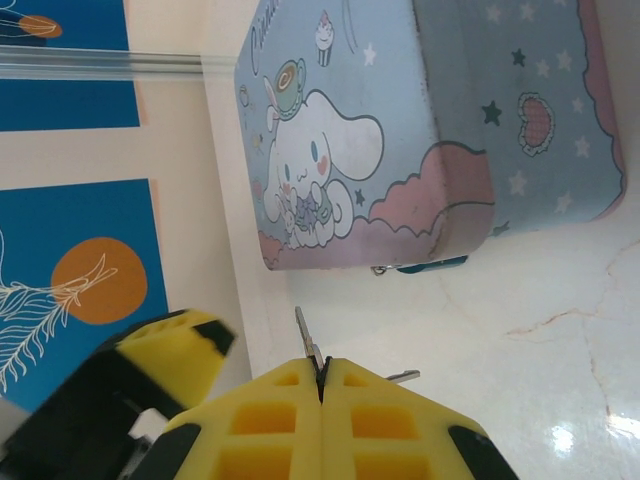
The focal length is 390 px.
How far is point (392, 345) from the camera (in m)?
0.26
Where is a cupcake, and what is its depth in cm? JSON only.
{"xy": [325, 34], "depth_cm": 13.0}
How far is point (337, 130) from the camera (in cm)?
13.3
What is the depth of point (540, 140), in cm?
10.6
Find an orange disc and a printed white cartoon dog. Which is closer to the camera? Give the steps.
Orange disc: pixel (110, 300), depth ≈ 73.5 cm
Printed white cartoon dog: pixel (318, 140), depth ≈ 14.8 cm
Comparison: 14.8 < 73.5
Closer: printed white cartoon dog
